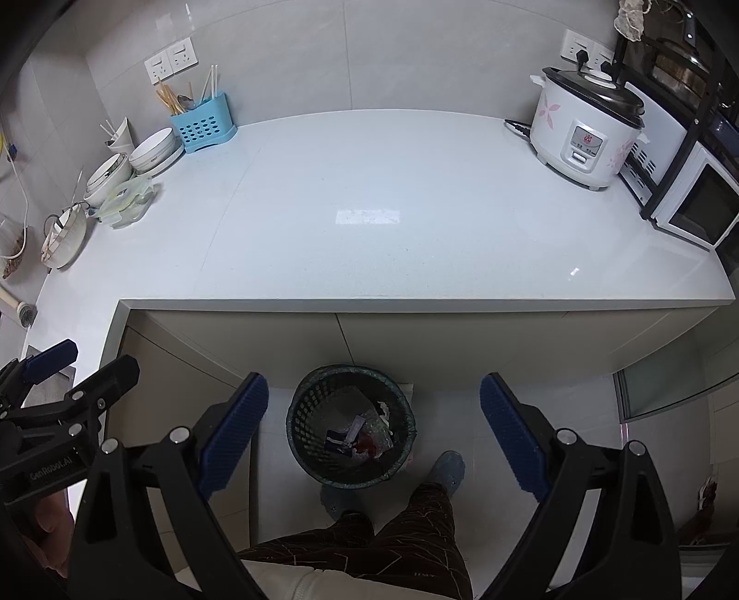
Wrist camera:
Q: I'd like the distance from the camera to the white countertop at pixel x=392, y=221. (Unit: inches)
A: The depth is 16.1 in.
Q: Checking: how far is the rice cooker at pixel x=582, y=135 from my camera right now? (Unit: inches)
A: Close to 14.1 in.
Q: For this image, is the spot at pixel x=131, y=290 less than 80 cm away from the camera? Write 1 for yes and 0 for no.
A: 1
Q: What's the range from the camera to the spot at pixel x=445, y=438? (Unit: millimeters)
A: Around 991 mm.
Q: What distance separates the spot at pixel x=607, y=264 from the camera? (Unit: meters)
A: It's about 0.367 m away.
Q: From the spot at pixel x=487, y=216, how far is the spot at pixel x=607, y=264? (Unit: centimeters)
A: Close to 23.8 cm.
